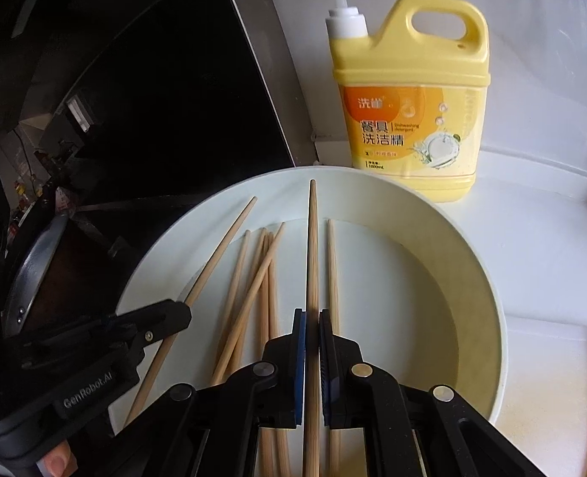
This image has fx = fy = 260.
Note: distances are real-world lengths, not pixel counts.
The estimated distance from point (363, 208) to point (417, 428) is 19 cm.
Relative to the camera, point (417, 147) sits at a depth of 21 cm.
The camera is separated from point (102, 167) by 43 cm.
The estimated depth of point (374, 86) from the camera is 18 cm.
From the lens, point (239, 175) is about 33 cm away.
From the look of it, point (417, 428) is 5 cm from the camera.
